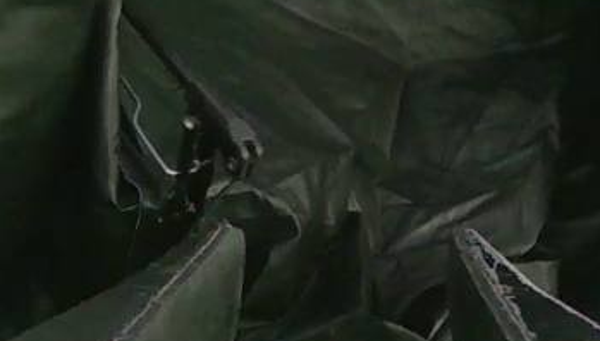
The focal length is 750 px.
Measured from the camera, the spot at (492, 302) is 3.9 in away.
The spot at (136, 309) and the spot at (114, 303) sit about 0.2 in from each other.
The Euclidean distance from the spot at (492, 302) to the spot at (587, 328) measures 0.5 in.
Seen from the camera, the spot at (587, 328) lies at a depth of 3.5 in.
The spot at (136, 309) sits 3.9 in from the camera.
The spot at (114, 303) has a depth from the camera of 4.0 in.
